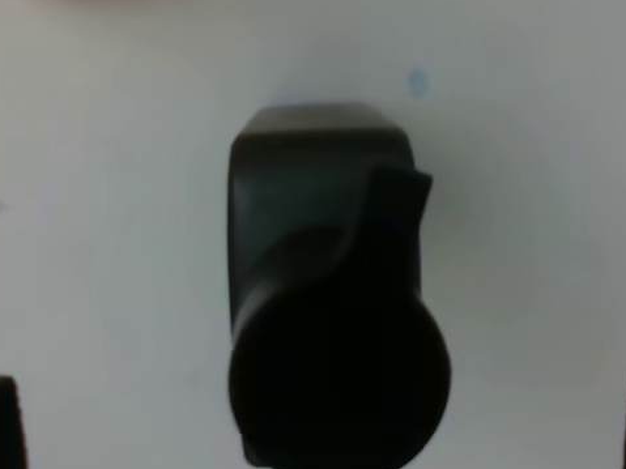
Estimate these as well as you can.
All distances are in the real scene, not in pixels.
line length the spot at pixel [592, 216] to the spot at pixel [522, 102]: 4.0 centimeters
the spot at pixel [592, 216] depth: 23.6 centimeters
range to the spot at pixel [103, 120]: 22.4 centimeters
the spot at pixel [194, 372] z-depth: 24.3 centimeters
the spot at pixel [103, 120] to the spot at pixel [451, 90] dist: 10.0 centimeters
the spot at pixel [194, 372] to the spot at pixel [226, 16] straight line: 10.7 centimeters
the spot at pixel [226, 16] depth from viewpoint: 21.9 centimeters
